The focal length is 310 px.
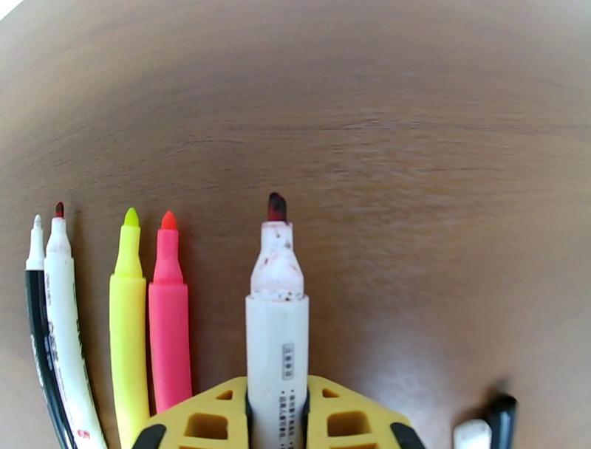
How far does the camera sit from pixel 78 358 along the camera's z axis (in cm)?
10.3

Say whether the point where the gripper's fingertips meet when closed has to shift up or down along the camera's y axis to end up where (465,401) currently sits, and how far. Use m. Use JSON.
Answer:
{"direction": "down", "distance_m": 0.023}

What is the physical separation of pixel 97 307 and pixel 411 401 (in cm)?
13.7

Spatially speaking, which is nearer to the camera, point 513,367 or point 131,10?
point 513,367

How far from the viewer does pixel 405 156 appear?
11.1 cm

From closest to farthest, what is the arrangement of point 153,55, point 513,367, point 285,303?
point 285,303, point 513,367, point 153,55

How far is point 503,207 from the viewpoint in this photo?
0.105 m

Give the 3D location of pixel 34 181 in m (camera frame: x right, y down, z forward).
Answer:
(-0.136, -0.029, 0.126)

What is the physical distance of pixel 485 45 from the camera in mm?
113

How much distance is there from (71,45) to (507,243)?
269 mm

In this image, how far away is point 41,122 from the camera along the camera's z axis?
0.131 meters

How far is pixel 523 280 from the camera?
3.99 inches

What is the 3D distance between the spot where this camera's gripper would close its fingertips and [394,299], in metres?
0.049

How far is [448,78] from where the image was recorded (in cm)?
11.3

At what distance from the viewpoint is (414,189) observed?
109 mm

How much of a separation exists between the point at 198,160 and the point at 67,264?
7.3cm

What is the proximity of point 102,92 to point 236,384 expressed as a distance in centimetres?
14.7

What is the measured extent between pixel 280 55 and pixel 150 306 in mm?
114

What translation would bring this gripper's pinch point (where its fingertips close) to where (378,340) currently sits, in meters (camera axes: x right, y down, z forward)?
(0.033, -0.009, 0.015)

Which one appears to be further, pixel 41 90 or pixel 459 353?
pixel 41 90

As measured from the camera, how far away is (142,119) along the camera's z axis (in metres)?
0.122

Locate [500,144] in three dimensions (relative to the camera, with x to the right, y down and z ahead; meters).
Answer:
(0.098, -0.040, 0.108)

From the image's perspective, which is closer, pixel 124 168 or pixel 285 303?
pixel 285 303

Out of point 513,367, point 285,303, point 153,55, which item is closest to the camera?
point 285,303

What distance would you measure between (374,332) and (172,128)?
11.4cm

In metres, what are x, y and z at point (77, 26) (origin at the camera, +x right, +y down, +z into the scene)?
(-0.141, -0.144, 0.138)

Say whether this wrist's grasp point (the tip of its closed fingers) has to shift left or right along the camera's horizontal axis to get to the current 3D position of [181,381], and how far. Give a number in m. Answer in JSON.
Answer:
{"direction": "left", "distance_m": 0.039}
